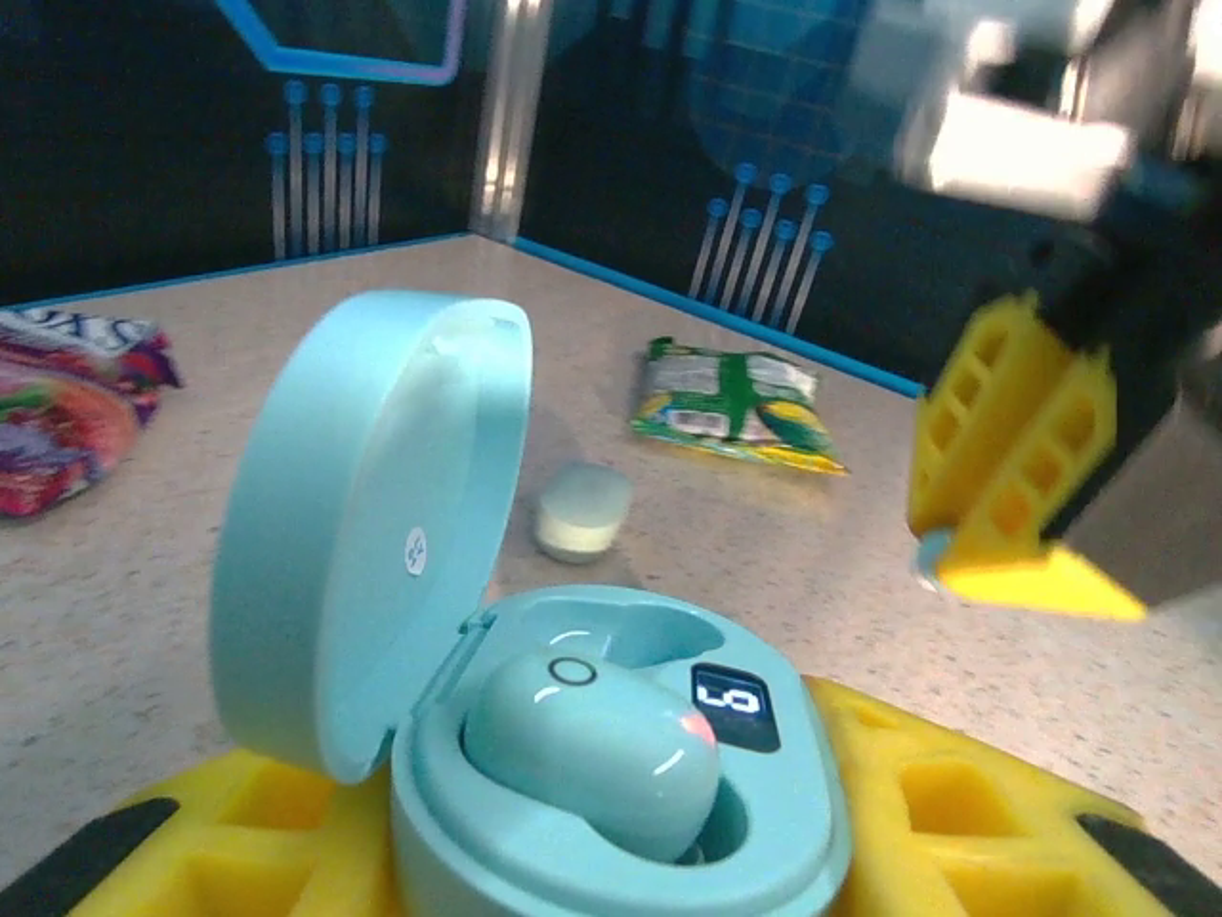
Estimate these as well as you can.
Judging from the image, the seated earbud is about two centimetres long.
The pale blue charging case is at a depth of six centimetres.
